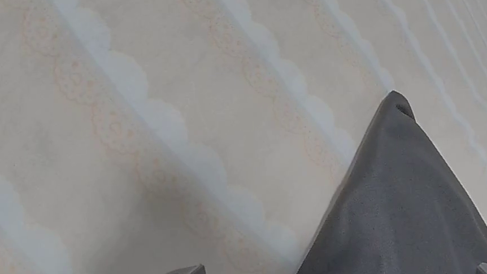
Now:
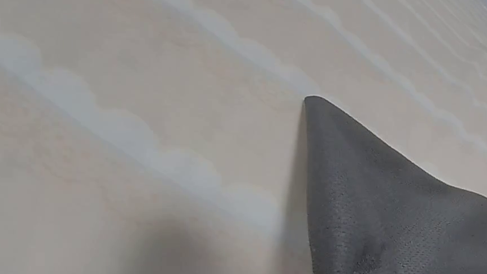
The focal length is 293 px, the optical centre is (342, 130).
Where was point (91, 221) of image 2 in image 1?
[232, 81]
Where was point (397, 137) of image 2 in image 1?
[420, 117]
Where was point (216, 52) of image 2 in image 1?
[324, 14]
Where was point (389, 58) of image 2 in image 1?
[433, 61]
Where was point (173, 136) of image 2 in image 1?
[289, 54]
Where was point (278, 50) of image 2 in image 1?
[361, 27]
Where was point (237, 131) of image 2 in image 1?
[324, 67]
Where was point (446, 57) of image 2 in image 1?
[479, 79]
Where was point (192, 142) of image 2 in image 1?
[299, 62]
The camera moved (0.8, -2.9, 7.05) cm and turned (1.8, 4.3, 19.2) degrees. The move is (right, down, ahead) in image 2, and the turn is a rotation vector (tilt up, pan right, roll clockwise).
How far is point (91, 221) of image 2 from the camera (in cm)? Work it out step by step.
In image 1: (232, 81)
Lens distortion: too large to triangulate
Depth by eye ≈ 7.6 cm
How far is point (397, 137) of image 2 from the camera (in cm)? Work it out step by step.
In image 1: (420, 117)
Lens distortion: small
Corrected for the turn = (420, 117) rotated by (-1.8, -4.3, -19.2) degrees = (390, 105)
Disparity in y = 105 - 137 = -32 px
Pixels from centre = 105 - 130 = -25 px
Depth = (focal length * move down - pixels from centre * move ahead) / disparity = (293 * (-2.9) - (-25) * 7.05) / (-32) = (-849.7 - (-176.25)) / (-32) = -673.45 / (-32) = 21.0 cm
